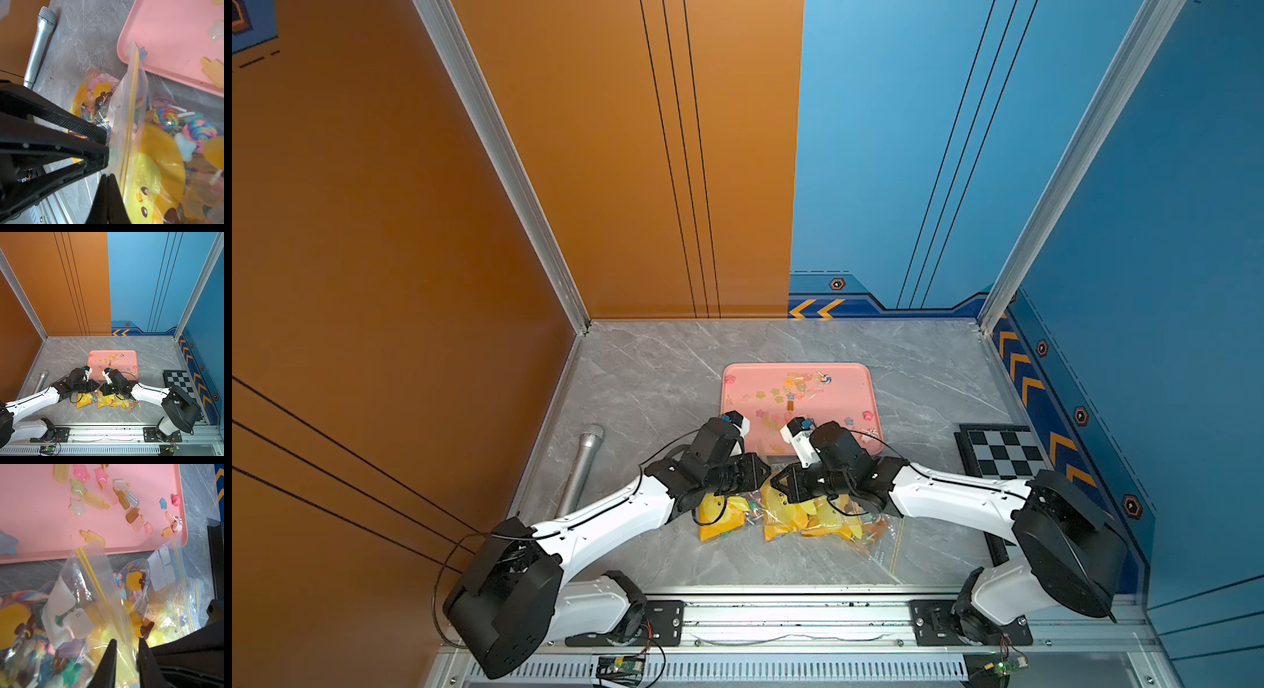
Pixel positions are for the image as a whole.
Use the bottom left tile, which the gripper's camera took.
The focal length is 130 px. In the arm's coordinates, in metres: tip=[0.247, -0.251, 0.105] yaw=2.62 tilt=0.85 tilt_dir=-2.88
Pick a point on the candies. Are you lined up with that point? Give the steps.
Candies: pixel (1, 626)
Going straight down, the gripper lands at: (86, 621)
Error right in the picture ≈ -0.075 m
Error up in the picture ≈ 0.016 m, after correcting for the viewing angle (in raw pixels, the point is below the landing spot)
Picture right, in the arm's axes = (cos(yaw), sin(yaw)) = (cos(2.62), sin(2.62)) = (-0.867, 0.498)
Picture up, in the arm's axes = (-sin(yaw), cos(yaw)) = (-0.498, -0.867)
Move = error right × picture right + error up × picture up = -0.075 × (-0.867, 0.498) + 0.016 × (-0.498, -0.867) = (0.057, -0.051) m
Target = tip + move = (0.247, -0.251) + (0.057, -0.051) = (0.304, -0.302) m
Distance to move = √(0.057² + (-0.051)²) = 0.076 m
Lined up (within 0.02 m)? 0.076 ≥ 0.02, so no
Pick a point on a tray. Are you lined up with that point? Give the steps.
Tray: pixel (11, 502)
Going straight down, the gripper lands at: (86, 621)
Error right in the picture ≈ -0.080 m
Error up in the picture ≈ 0.119 m
Picture right, in the arm's axes = (cos(yaw), sin(yaw)) = (cos(2.62), sin(2.62)) = (-0.867, 0.498)
Picture up, in the arm's axes = (-sin(yaw), cos(yaw)) = (-0.498, -0.867)
Move = error right × picture right + error up × picture up = -0.080 × (-0.867, 0.498) + 0.119 × (-0.498, -0.867) = (0.010, -0.143) m
Target = tip + move = (0.247, -0.251) + (0.010, -0.143) = (0.257, -0.394) m
Distance to move = √(0.010² + (-0.143)²) = 0.143 m
Lined up (within 0.02 m)? 0.143 ≥ 0.02, so no
